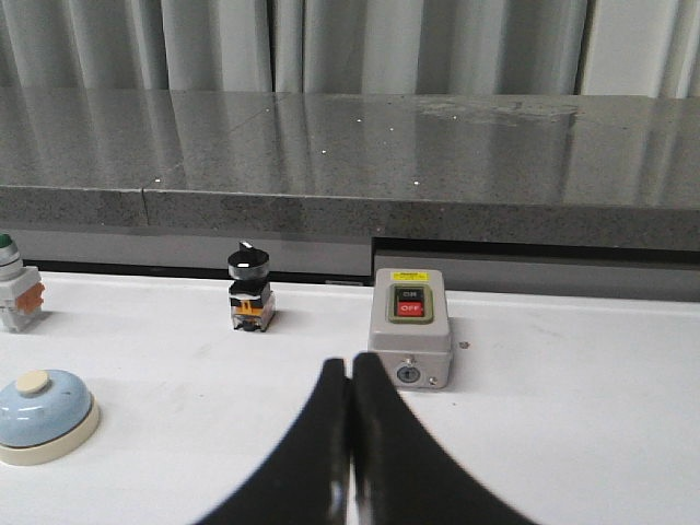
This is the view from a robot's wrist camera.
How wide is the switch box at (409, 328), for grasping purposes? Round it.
0.06 m

